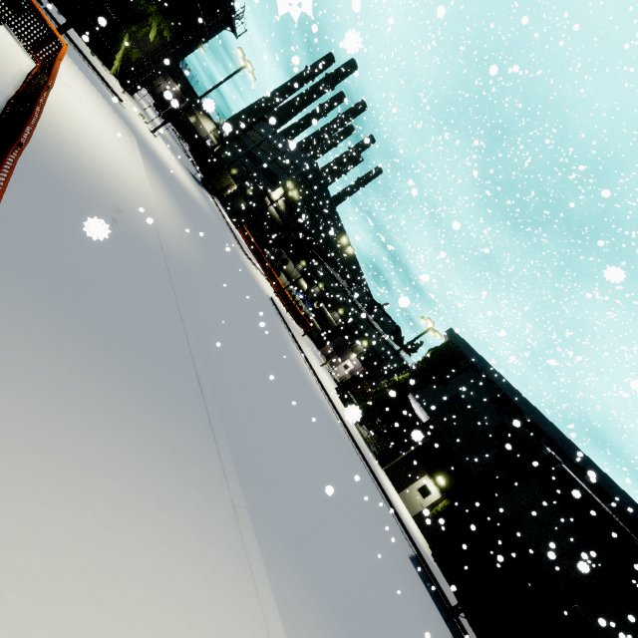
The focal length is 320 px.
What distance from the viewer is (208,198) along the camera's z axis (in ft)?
126

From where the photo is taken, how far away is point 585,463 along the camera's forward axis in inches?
719

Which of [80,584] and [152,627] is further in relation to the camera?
[152,627]

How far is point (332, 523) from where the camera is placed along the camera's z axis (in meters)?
8.60

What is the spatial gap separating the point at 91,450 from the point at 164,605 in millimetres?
1602

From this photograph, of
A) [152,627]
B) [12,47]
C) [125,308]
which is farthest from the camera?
[12,47]

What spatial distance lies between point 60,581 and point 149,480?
1.31 meters

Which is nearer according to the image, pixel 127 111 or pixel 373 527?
pixel 373 527

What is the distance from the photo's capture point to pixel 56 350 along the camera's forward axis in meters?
3.62

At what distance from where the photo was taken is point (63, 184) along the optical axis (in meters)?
6.33

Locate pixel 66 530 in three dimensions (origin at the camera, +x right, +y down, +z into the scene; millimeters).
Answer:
(-2049, 1717, 2586)

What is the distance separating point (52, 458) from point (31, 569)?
874 mm

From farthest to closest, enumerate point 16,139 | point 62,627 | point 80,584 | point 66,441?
1. point 16,139
2. point 66,441
3. point 80,584
4. point 62,627

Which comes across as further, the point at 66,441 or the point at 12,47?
the point at 12,47

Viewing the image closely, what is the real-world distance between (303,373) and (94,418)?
1679 centimetres

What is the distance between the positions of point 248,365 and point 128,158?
32.2ft

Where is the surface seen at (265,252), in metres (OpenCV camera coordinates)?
(-7.72, -9.59, 46.16)

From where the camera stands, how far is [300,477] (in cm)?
867

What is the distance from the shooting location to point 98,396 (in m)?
3.74

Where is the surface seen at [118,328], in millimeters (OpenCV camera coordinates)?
(-3109, 147, 4938)

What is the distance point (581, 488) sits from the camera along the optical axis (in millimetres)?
17328

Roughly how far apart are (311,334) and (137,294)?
114 feet

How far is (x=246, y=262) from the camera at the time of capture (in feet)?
103
